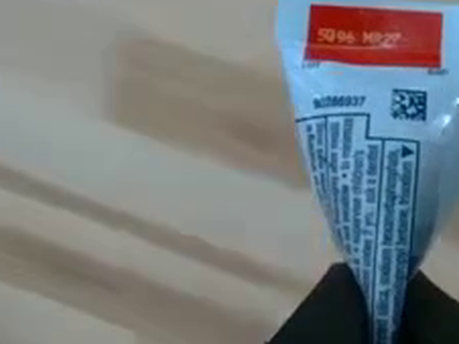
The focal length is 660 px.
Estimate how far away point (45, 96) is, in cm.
26.2
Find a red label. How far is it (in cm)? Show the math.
Position in the image: (358, 35)
Opposite edges: (308, 32), (440, 41)
Size in the image = sqrt((440 - 308)^2 + (41 - 32)^2) = 132 px
Real size ≈ 1.8 cm
Depth = focal length * real size / size in the image = 660 * 1.8 / 132 = 9.0 cm
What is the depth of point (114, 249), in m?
0.28
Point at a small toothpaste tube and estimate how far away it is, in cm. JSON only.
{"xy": [399, 66], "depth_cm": 9.0}
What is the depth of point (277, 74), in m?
0.24
